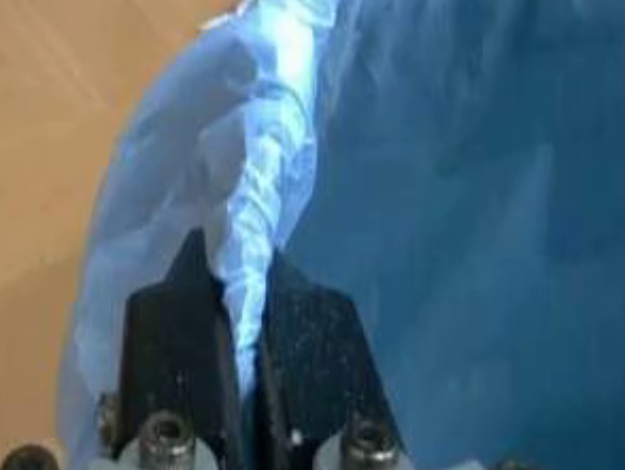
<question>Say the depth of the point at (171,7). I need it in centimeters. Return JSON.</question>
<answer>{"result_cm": 93.9}</answer>
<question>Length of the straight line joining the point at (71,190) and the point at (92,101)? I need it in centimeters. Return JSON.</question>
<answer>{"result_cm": 12.3}</answer>
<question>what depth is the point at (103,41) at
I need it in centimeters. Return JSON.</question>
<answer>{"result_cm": 84.3}</answer>
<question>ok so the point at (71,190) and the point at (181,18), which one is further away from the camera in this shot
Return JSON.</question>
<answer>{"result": "point at (181,18)"}</answer>
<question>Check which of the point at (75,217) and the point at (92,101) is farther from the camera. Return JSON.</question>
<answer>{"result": "point at (92,101)"}</answer>
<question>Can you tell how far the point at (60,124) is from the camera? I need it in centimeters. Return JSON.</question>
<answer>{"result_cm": 73.1}</answer>
